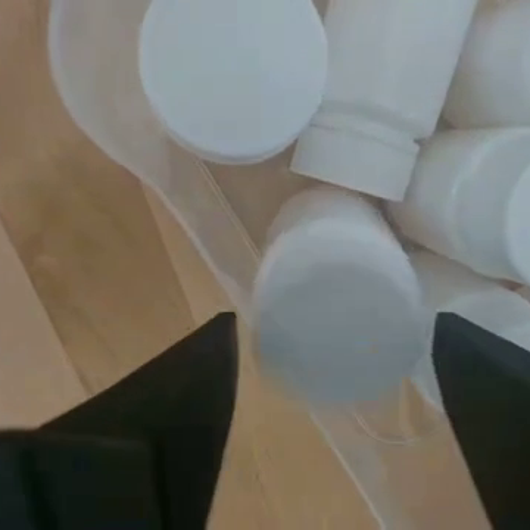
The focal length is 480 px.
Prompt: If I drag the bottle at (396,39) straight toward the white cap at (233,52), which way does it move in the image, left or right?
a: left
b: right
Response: a

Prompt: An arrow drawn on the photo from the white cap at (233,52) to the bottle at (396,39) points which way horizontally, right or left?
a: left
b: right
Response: b

